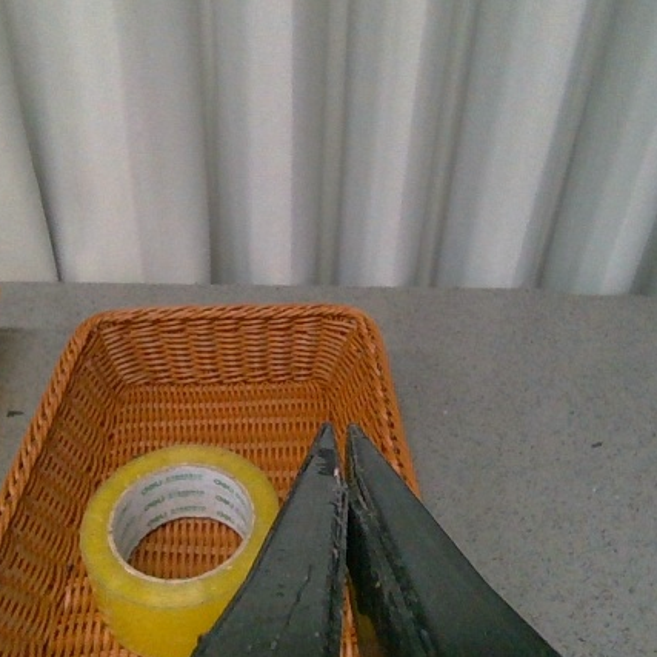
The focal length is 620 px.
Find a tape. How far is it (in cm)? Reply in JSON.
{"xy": [157, 617], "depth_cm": 29.5}
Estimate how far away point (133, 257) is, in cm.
66.8
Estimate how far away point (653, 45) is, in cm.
55.5
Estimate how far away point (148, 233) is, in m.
0.647
